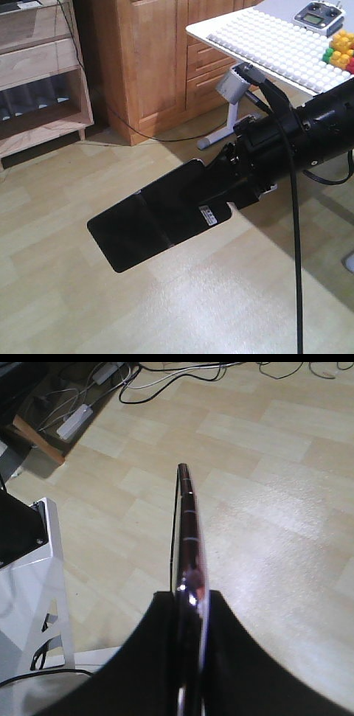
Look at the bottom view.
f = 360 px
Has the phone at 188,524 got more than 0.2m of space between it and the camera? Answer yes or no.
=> no
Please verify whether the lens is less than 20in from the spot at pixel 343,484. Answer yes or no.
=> no
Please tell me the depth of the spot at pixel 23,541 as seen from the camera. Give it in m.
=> It's about 0.528m away.
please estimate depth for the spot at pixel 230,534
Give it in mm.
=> About 1298mm.
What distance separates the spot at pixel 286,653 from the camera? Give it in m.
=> 1.087m, roughly.
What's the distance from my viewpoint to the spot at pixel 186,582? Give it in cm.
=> The spot at pixel 186,582 sits about 10.7cm away.
